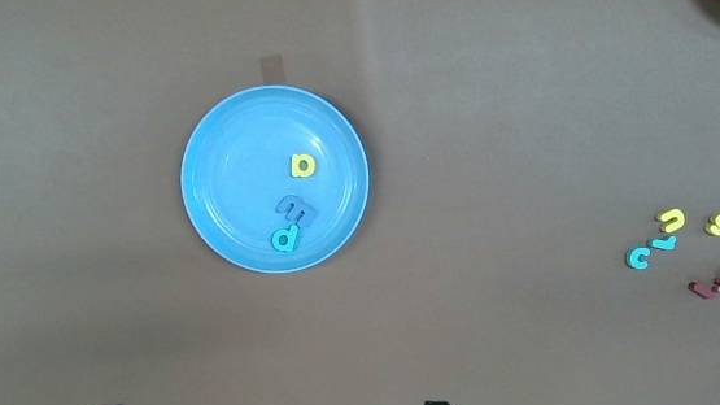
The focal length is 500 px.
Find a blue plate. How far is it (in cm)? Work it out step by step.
Position in the image: (236, 168)
Edges: (182, 179), (367, 179)
Span in pixels = 367 - 182 = 185 px
True span ≈ 19.5 cm
Depth = focal length · true span / span in pixels = 500 · 19.5 / 185 = 52.7 cm
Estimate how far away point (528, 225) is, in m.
0.562
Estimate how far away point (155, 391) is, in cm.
58.7
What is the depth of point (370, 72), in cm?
53.7
